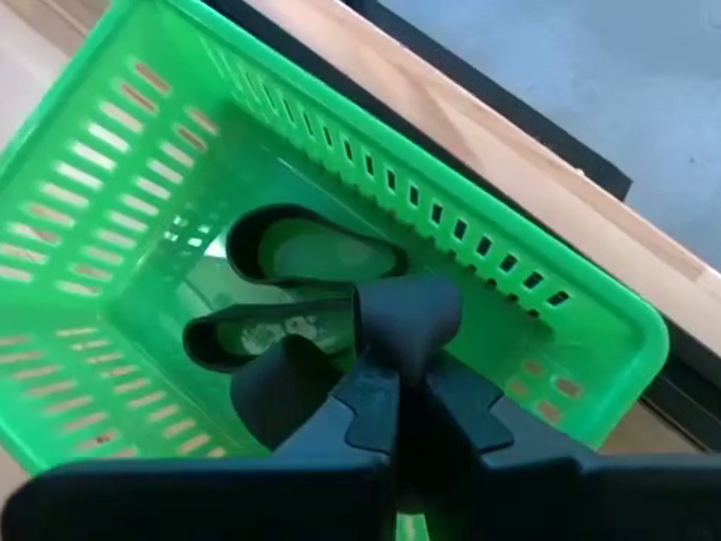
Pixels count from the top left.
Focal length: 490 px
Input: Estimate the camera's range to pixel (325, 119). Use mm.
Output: Close to 113 millimetres.
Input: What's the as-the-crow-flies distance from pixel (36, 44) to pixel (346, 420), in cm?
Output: That's roughly 21.7 centimetres.
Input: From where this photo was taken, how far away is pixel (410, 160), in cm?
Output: Looks like 10.1 centimetres.
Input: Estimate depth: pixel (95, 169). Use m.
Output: Close to 0.137 metres.
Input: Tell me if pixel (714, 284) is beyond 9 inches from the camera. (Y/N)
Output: N
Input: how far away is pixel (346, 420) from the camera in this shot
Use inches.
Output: The depth is 2.6 inches.
